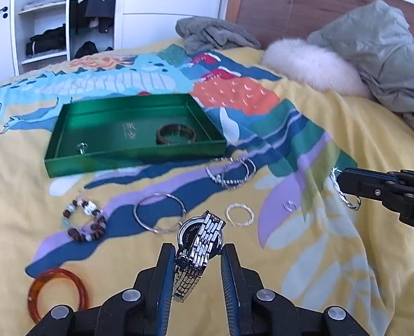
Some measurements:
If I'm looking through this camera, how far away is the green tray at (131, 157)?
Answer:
0.35m
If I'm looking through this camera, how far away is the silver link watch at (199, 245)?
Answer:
0.11m
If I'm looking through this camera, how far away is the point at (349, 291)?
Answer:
0.23m
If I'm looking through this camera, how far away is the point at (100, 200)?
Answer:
0.30m
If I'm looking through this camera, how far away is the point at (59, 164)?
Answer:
0.31m
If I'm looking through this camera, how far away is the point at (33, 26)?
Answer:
1.26m
